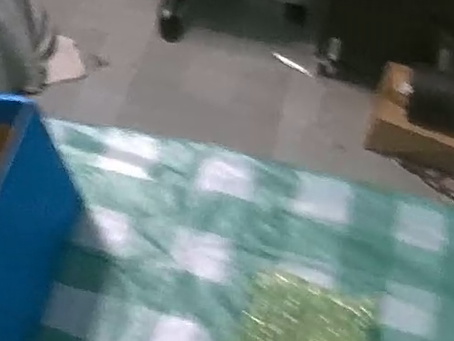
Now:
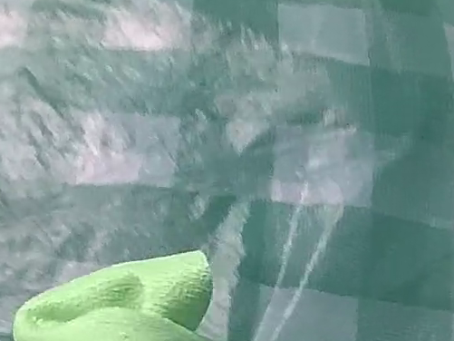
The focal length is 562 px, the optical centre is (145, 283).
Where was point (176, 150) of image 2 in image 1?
out of view
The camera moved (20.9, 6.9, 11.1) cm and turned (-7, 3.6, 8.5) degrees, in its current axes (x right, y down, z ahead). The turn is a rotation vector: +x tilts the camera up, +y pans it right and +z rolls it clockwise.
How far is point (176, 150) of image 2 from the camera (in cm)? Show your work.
Match in image 1: out of view, so can't triangulate
Depth ≈ 19.3 cm
